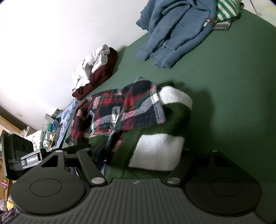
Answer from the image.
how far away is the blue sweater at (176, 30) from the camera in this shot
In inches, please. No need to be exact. 10 inches
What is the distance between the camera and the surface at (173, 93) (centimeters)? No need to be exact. 11 centimeters
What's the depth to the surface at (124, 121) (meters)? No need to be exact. 0.12 meters
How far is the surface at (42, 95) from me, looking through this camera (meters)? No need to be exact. 0.90 meters
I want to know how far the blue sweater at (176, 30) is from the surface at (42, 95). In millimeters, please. 1129 millimeters
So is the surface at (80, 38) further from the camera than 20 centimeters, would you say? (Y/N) Y
